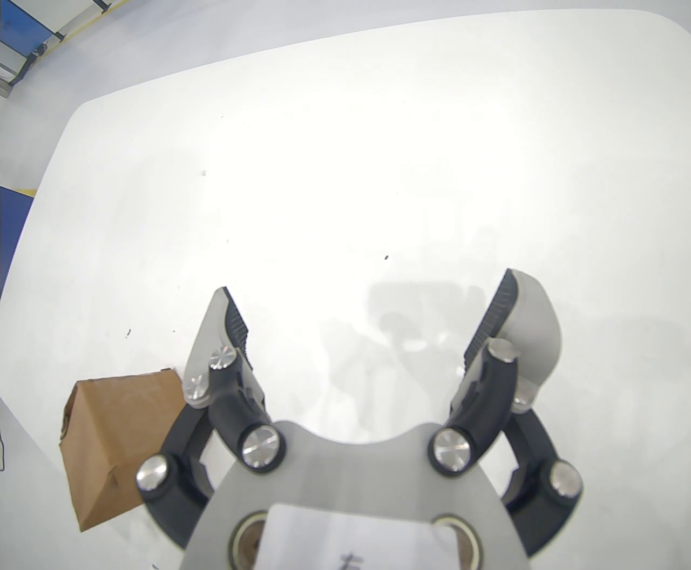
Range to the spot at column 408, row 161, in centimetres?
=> The depth is 22.3 centimetres.
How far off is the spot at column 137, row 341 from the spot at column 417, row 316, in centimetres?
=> Best guess: 31.0 centimetres.
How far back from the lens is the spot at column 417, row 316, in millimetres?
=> Roughly 193 millimetres from the viewpoint.
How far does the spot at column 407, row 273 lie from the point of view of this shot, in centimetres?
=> Somewhere near 20.2 centimetres.
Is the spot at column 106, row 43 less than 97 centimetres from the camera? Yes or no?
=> No
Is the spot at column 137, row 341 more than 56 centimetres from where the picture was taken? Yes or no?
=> No
